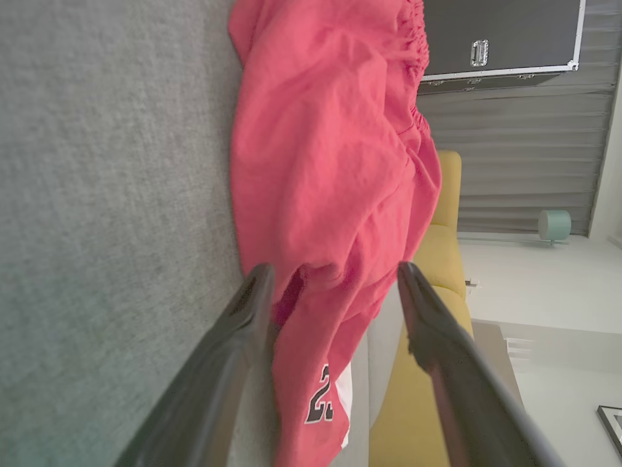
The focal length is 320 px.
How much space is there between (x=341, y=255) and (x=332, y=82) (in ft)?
0.227

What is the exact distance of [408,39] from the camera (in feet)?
0.641

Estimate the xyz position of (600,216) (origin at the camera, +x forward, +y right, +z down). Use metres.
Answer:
(2.927, 2.900, -0.173)

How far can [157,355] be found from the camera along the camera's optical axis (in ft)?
0.368

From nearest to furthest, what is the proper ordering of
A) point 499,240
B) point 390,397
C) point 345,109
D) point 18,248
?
1. point 18,248
2. point 345,109
3. point 390,397
4. point 499,240

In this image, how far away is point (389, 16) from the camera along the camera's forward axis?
0.177m

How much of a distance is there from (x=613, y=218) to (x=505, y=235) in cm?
101.0

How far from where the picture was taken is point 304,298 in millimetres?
133

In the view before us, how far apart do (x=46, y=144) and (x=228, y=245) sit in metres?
0.063

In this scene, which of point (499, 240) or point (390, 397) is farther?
point (499, 240)

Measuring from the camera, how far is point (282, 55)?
116 mm

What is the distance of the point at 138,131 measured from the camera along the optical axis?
104 mm

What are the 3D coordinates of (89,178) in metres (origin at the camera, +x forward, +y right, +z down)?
(0.092, -0.062, -0.015)

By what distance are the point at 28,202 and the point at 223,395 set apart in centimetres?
6.7

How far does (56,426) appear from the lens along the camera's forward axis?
85 millimetres

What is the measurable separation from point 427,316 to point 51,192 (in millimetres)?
101

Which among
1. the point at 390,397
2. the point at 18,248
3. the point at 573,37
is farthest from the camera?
the point at 573,37

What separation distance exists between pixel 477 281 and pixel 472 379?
102.15 inches

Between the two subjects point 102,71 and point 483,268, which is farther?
point 483,268

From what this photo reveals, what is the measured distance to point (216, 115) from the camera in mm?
131

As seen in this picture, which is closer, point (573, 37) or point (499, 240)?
point (573, 37)

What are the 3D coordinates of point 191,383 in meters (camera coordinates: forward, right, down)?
(0.064, -0.024, 0.030)

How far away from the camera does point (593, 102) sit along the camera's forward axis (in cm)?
277.1
